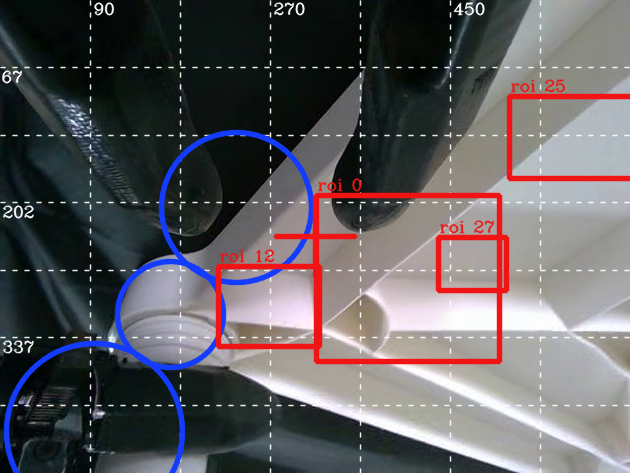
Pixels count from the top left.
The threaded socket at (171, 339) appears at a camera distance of 155 millimetres.
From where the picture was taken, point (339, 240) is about 163 millimetres away.
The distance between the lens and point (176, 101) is 77 millimetres.
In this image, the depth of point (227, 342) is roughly 167 millimetres.
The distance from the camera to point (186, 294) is 164 millimetres.
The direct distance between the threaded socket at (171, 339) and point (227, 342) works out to 23 millimetres.
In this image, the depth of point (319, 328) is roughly 160 millimetres.
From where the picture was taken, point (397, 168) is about 67 millimetres away.
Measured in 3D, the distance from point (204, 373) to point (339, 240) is 70 millimetres.
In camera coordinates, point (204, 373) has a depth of 133 millimetres.
